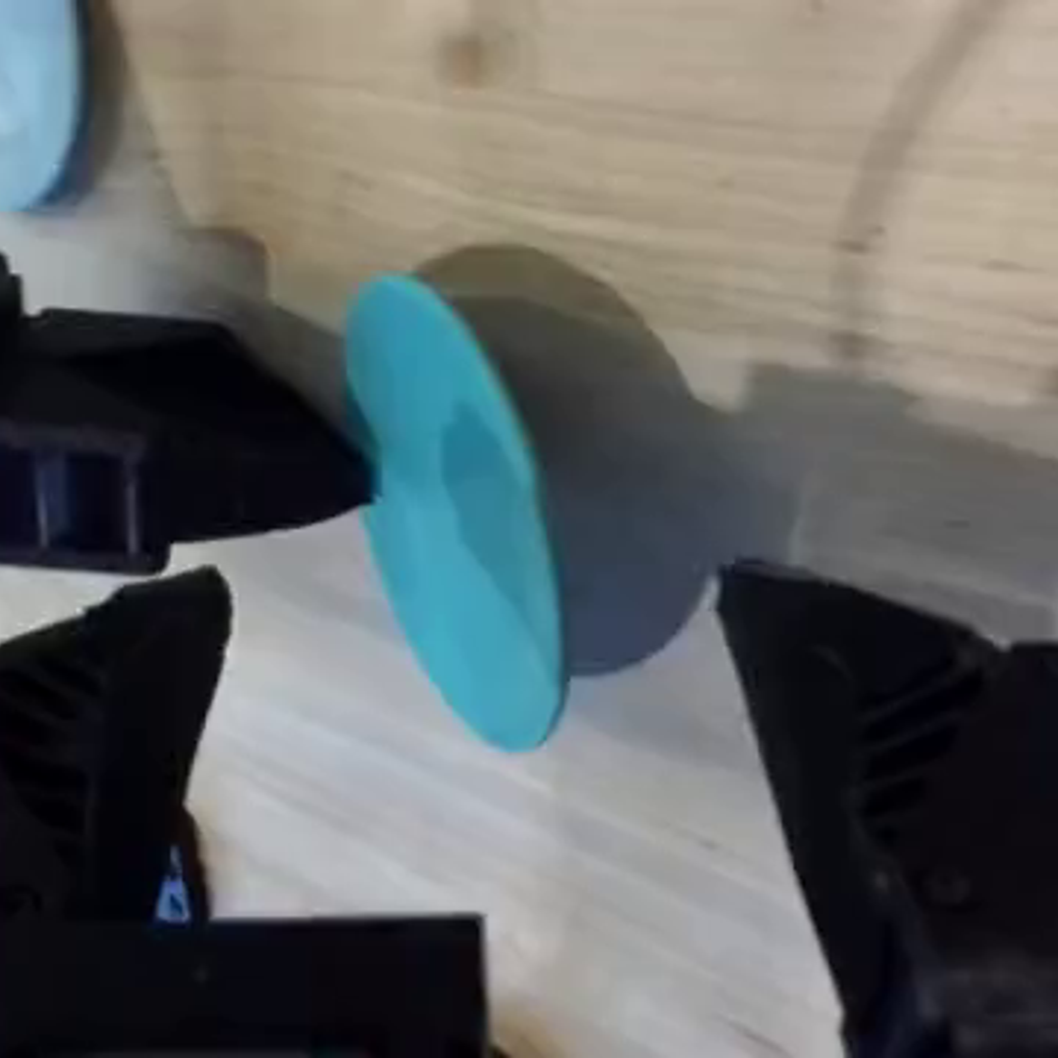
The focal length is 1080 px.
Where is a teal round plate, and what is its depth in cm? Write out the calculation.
Pixel: (456, 512)
Edges: (412, 280), (496, 746)
Span in pixels = sqrt((496 - 412)^2 + (746 - 280)^2) = 474 px
Actual span ≈ 10.9 cm
Distance = focal length * actual span / span in pixels = 1080 * 10.9 / 474 = 24.8 cm
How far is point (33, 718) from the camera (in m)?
0.14
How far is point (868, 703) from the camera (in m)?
0.14
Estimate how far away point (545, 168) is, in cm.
23.5
